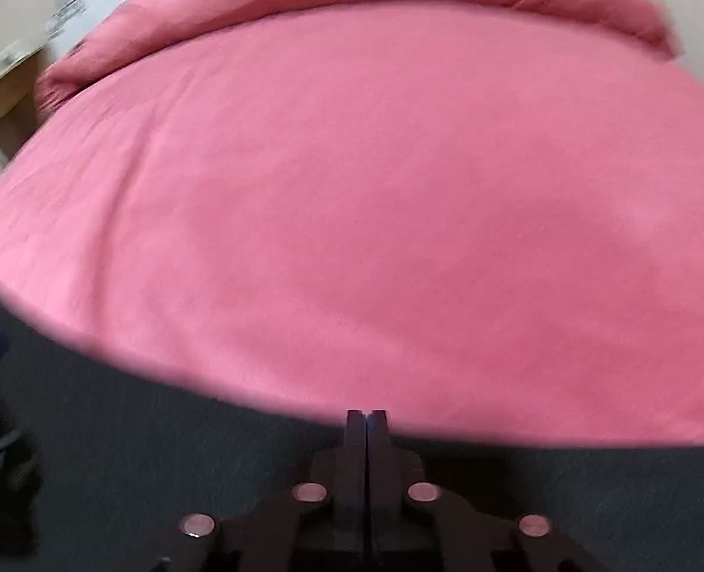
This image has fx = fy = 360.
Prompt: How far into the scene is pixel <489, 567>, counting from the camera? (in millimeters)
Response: About 49 millimeters from the camera.

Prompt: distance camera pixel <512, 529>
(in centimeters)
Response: 6.1 centimeters or so.

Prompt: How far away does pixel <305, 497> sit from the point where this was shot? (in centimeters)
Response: That's 7.2 centimeters.

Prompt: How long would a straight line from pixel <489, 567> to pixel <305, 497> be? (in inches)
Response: 1.7 inches

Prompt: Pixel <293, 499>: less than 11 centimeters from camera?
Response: yep

